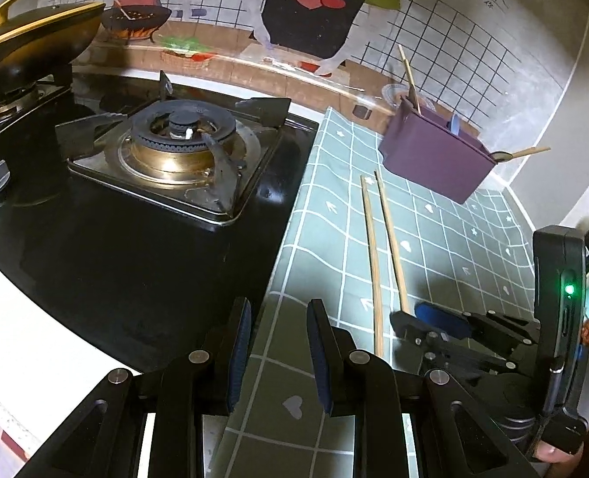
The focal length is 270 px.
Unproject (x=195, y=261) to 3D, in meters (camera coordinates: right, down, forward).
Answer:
(-0.073, 0.017, 0.188)

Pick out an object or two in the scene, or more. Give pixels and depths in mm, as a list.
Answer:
- green checked cloth (450, 237): 329 mm

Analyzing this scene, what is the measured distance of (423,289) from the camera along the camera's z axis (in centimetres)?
24.7

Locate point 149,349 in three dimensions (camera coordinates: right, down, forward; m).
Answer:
(-0.087, 0.069, 0.138)

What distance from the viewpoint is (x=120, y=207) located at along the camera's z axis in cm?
19.5

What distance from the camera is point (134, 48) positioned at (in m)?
0.407

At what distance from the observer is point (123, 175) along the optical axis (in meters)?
0.213

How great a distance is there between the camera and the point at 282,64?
16.85 inches

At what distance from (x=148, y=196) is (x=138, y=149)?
62 millimetres

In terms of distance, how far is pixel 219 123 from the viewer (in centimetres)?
26.9

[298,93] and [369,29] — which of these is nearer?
[369,29]

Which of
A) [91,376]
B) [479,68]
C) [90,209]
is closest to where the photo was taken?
[91,376]

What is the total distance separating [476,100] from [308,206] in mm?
439

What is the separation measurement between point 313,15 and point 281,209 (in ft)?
1.245

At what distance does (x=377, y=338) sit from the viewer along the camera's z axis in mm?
195

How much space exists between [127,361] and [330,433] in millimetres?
133

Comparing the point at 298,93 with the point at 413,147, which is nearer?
the point at 413,147

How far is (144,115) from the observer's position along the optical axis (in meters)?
0.243
